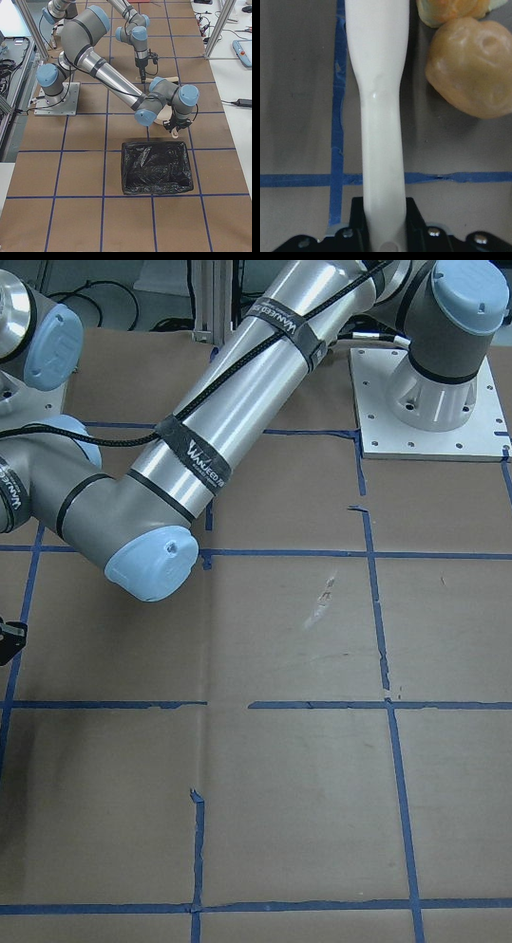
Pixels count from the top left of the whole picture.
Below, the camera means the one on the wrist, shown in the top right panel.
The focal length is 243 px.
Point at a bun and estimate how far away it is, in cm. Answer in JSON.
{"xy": [478, 68], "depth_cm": 16.7}
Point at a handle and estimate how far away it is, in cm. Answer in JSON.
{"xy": [378, 132], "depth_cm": 14.3}
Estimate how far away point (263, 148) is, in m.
0.19
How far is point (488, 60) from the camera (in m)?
0.17
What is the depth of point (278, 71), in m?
0.19
